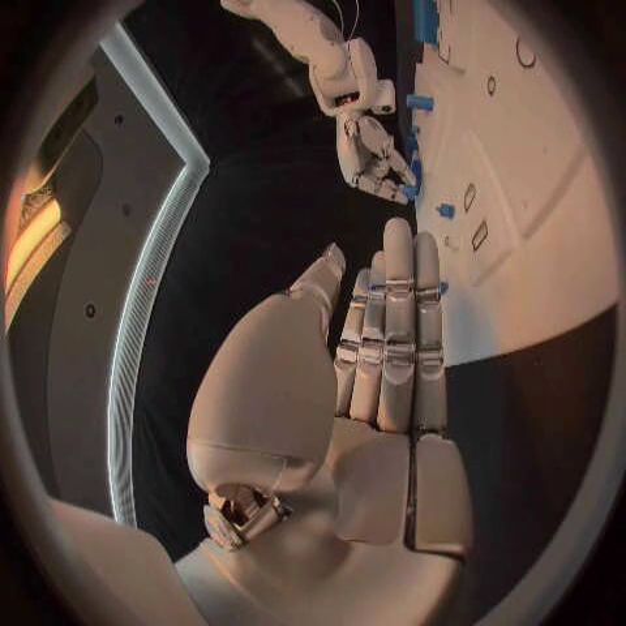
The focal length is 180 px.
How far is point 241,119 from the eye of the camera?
0.950m

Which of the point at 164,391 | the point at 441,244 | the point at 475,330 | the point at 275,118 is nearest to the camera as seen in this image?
the point at 475,330

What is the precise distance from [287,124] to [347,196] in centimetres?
69.5

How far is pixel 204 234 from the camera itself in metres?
0.907

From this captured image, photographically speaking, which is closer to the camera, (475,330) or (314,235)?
(475,330)

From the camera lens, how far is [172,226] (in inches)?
37.46

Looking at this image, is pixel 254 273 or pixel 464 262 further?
pixel 254 273

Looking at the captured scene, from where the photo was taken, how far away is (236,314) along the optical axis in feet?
2.248

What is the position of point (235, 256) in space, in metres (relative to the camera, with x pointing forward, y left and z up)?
(0.780, 0.376, 0.210)

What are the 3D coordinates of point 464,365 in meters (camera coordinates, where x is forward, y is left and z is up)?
(0.138, -0.150, -0.043)

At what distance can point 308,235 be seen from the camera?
2.311ft

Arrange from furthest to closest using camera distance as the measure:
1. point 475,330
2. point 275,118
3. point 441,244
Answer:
point 275,118
point 441,244
point 475,330

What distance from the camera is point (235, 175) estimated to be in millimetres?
1011

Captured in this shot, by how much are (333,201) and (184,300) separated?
2.758 feet

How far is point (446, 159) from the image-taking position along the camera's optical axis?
161mm

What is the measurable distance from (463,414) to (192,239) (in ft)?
4.247

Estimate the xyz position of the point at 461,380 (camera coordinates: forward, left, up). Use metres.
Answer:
(0.143, -0.152, -0.057)

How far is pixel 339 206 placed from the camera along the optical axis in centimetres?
72.6

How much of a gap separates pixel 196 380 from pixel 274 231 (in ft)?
2.077

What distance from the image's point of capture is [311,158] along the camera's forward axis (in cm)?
84.3

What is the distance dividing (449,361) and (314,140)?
3.733 ft

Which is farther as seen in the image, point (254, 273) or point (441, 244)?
point (254, 273)

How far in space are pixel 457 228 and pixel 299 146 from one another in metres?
1.066
